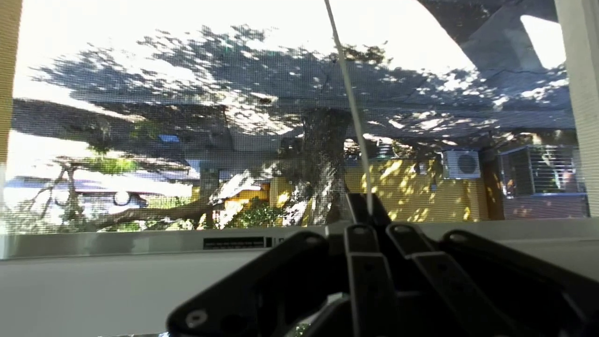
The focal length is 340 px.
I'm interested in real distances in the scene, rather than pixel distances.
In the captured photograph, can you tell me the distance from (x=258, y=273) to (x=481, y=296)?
0.060 meters

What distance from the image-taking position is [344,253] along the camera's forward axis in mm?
121

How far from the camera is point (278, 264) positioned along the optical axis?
10.6cm

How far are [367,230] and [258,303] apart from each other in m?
0.051

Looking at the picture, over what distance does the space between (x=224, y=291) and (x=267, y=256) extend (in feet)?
0.067

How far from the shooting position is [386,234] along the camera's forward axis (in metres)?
0.128

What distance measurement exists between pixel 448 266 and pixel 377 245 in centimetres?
2.5

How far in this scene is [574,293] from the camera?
0.094m

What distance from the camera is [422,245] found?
11.8cm

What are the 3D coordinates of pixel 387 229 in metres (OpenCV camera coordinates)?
(0.033, 0.022, 0.131)

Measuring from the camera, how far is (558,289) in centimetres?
9.6

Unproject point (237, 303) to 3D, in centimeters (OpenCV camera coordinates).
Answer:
(-1.7, 3.5, 9.0)

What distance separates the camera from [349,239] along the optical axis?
12.3 cm

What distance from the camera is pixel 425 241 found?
0.121m

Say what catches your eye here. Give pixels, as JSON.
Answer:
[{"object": "thin pale cord", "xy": [351, 98]}]
